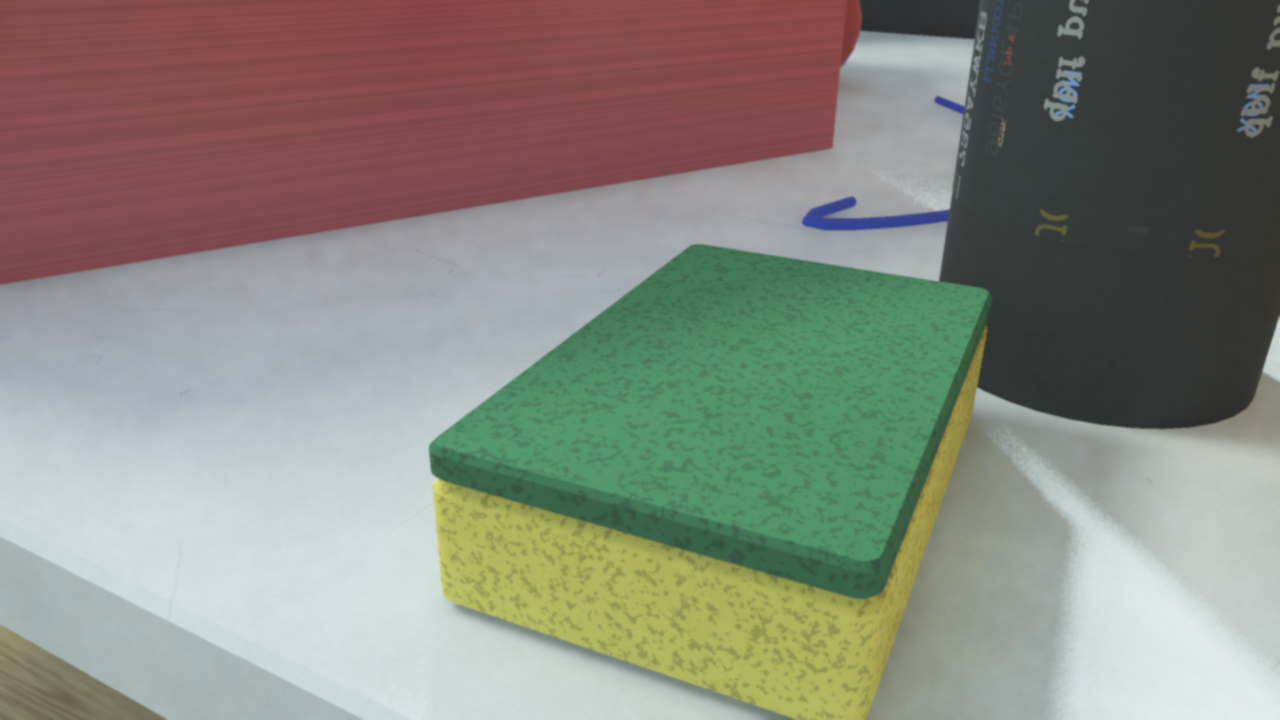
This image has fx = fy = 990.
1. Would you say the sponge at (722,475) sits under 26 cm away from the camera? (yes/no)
yes
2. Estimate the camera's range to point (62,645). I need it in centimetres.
18.5
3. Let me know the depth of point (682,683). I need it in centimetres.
14.6
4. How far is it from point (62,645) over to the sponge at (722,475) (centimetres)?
13.3
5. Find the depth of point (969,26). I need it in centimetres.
79.8
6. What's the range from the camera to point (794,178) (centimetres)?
40.4
